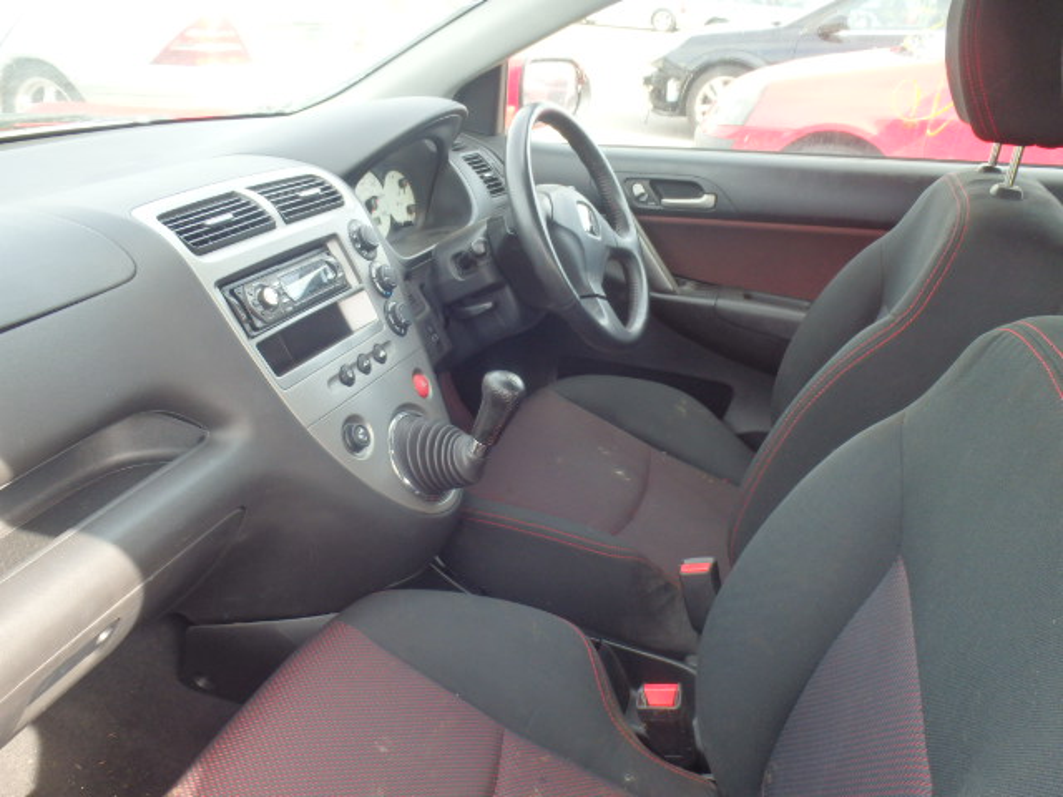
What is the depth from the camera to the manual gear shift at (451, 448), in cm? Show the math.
Edge pixels: (390, 453), (526, 393)
True size across the view ≈ 17.5 cm
Size in the image = sqrt((526 - 390)^2 + (453 - 393)^2) = 149 px
Focal length ≈ 860 px
Depth = focal length * true size / size in the image = 860 * 17.5 / 149 = 101.0 cm
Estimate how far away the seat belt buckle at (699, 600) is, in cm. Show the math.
Edge pixels: (692, 557), (700, 633)
True size across the view ≈ 9.6 cm
Size in the image = sqrt((700 - 692)^2 + (633 - 557)^2) = 76 px
Depth = focal length * true size / size in the image = 860 * 9.6 / 76 = 108.6 cm
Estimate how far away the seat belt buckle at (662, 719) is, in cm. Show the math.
Edge pixels: (656, 682), (677, 764)
True size across the view ≈ 8.6 cm
Size in the image = sqrt((677 - 656)^2 + (764 - 682)^2) = 85 px
Depth = focal length * true size / size in the image = 860 * 8.6 / 85 = 87.0 cm
